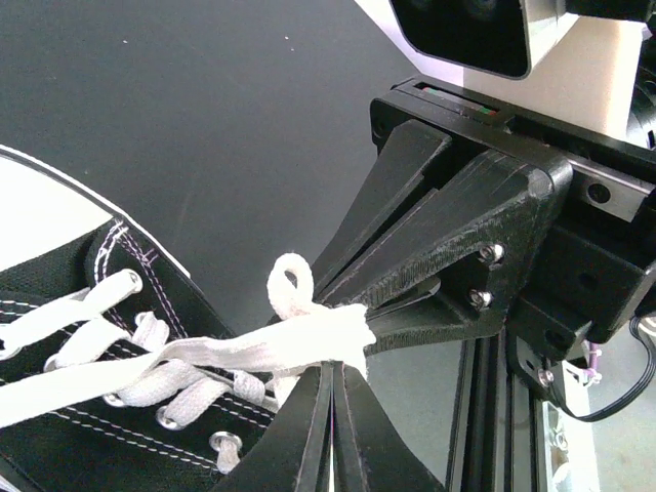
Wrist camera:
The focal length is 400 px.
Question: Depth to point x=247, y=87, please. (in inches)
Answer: Approximately 11.6 in.

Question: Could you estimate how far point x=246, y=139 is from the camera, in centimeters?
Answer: Roughly 26.6 cm.

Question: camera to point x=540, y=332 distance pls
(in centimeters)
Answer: Approximately 13.1 cm.

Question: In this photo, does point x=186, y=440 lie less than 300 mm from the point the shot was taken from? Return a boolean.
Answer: True

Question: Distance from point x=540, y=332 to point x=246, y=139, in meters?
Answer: Roughly 0.209 m.

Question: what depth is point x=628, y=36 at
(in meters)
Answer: Roughly 0.094 m.

